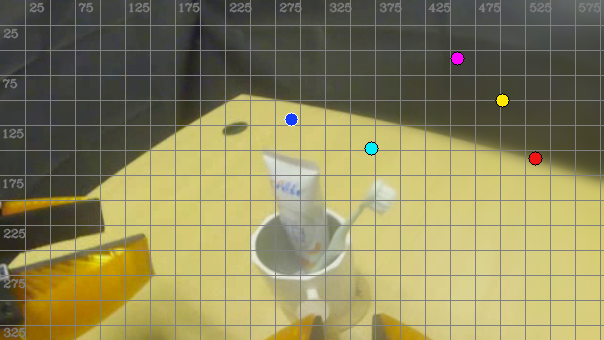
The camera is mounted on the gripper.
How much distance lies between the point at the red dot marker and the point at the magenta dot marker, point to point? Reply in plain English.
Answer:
That's roughly 24.7 cm.
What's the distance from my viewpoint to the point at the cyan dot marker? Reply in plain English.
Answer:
It's about 51.4 cm away.
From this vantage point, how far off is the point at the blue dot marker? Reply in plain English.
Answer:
The depth is 64.4 cm.
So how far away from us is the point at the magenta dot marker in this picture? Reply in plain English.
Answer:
Roughly 46.1 cm from the viewpoint.
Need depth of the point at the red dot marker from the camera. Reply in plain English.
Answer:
Looks like 43.6 cm.
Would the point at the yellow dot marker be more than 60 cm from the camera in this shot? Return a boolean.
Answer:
False
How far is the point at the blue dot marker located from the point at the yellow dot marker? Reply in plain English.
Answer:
Looks like 41.6 cm.
